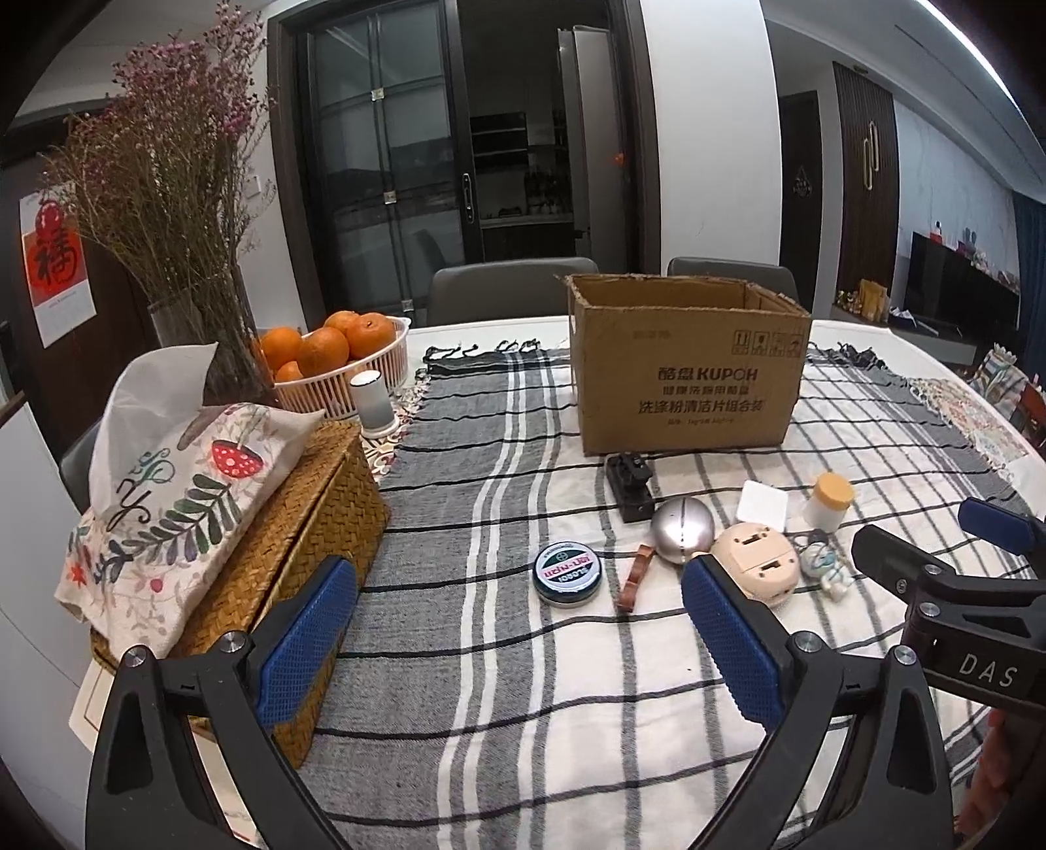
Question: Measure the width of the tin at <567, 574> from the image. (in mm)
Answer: 49 millimetres

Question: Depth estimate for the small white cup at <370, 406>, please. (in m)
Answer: 0.442 metres

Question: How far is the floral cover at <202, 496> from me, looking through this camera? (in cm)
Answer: 17.9 centimetres

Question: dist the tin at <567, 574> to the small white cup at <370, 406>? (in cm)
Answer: 30.3 centimetres

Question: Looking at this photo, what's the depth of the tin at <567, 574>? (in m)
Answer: 0.263 metres

